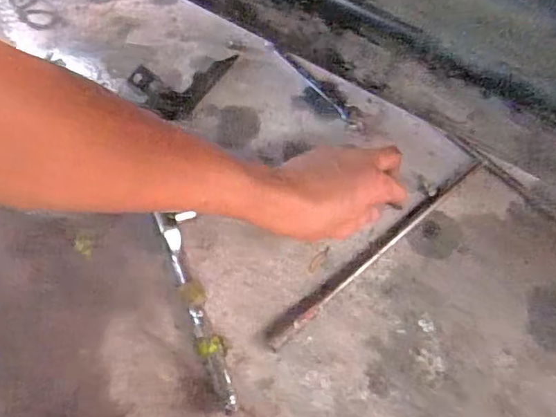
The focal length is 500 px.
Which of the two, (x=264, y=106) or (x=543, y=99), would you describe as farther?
(x=264, y=106)

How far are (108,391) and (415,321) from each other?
265mm

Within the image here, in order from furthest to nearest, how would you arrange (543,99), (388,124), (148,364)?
1. (388,124)
2. (148,364)
3. (543,99)

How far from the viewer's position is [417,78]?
0.159 meters

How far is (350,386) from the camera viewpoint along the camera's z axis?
41.2 cm

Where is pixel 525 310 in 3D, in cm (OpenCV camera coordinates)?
(21.9, 9.0, 45.2)

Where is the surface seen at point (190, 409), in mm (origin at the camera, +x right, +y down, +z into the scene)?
(-71, 161, 405)

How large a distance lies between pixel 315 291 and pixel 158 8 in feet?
1.373

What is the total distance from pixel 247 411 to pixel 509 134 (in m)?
0.322

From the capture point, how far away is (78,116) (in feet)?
0.843

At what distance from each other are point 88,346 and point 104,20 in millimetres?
402

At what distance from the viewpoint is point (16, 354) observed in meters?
0.429

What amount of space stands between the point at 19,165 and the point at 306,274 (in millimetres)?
276

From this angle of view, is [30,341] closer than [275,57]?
Yes

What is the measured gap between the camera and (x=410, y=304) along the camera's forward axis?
450mm

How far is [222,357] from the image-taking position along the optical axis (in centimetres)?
40.6

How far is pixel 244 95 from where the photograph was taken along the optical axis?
564mm

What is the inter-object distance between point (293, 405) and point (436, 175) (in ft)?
0.868

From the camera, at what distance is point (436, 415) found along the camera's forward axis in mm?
402

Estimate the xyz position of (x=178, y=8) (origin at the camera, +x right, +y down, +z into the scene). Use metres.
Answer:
(-0.125, -0.252, 0.623)

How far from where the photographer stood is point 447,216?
0.492 meters

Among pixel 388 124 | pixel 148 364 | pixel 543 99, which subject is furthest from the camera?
pixel 388 124
